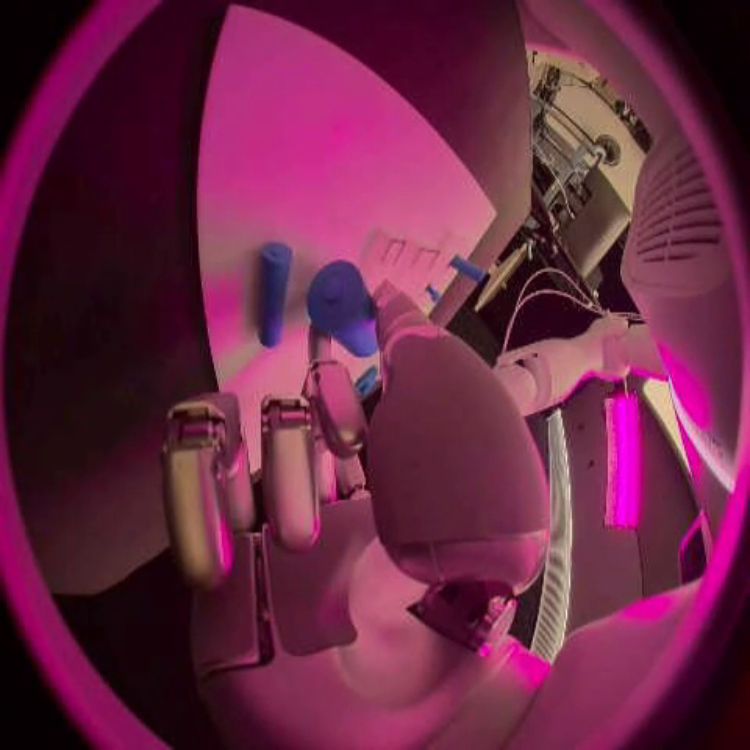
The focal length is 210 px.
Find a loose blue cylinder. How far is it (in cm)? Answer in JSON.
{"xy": [274, 291], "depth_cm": 9.0}
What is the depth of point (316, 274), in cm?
12.0
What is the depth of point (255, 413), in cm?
18.4
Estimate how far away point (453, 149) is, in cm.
11.8
